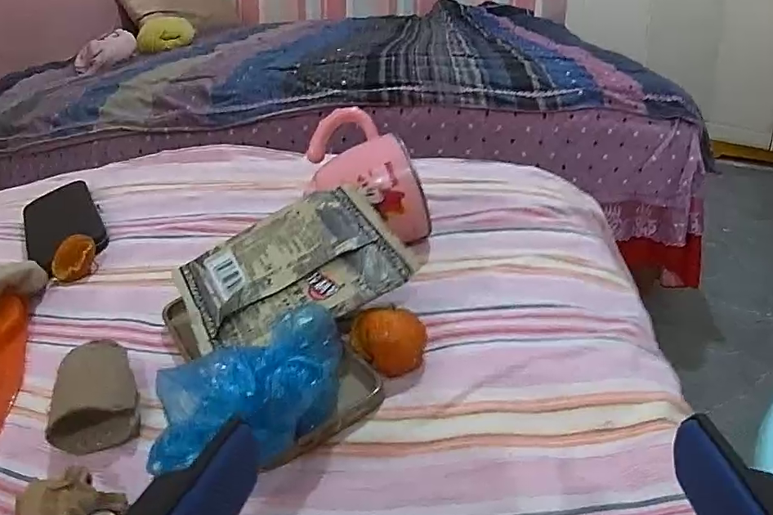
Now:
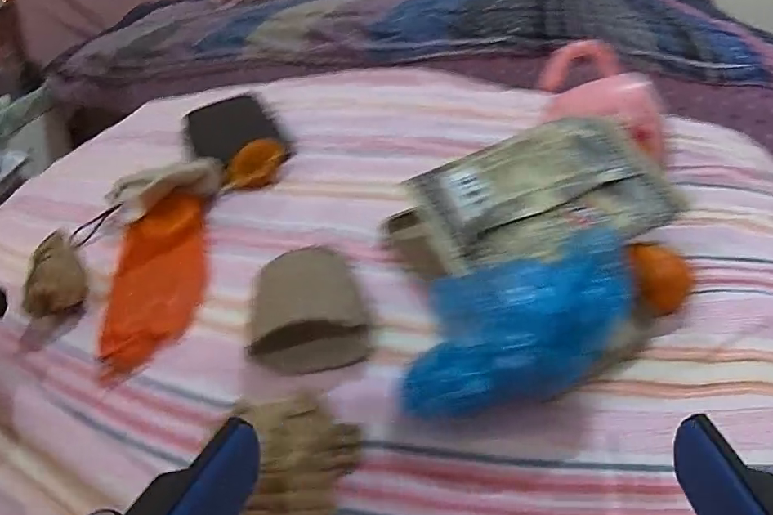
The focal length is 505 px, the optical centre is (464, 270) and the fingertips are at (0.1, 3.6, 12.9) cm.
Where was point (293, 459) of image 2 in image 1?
out of view
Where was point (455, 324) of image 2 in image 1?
[179, 408]
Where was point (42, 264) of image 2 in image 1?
out of view
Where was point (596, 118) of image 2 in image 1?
[345, 188]
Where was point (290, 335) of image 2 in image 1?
[74, 421]
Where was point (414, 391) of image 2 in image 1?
[153, 465]
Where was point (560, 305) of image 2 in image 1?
[254, 386]
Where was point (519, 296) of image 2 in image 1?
[222, 381]
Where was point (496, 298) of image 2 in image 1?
[206, 384]
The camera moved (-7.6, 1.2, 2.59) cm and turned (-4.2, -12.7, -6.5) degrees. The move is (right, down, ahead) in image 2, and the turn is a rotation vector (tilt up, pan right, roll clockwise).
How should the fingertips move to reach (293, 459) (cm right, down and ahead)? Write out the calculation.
Match in image 1: out of view, so can't triangulate
Depth ≈ 13.0 cm
Right of the camera ≈ -4.8 cm
Down from the camera ≈ 5.3 cm
From the fingertips = (right, down, depth) − fingertips = (-4.8, 5.3, 13.0) − (0.1, 3.6, 12.9) = (-4.9, 1.7, 0.1) cm
Between the fingers? maybe
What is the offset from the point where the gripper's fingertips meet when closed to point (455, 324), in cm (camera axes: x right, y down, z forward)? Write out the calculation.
Match in image 1: (179, 408)
Lens distortion: too large to triangulate
Depth ≈ 17.8 cm
Right of the camera = (x − centre x) × depth ÷ focal length = (455 − 464) × 17.8 ÷ 505 = -0.3 cm
Down from the camera = (y − centre y) × depth ÷ focal length = (324 − 270) × 17.8 ÷ 505 = 1.9 cm
From the fingertips = (right, down, depth) − fingertips = (-0.3, 1.9, 17.8) − (0.1, 3.6, 12.9) = (-0.4, -1.7, 4.9) cm
Between the fingers? no
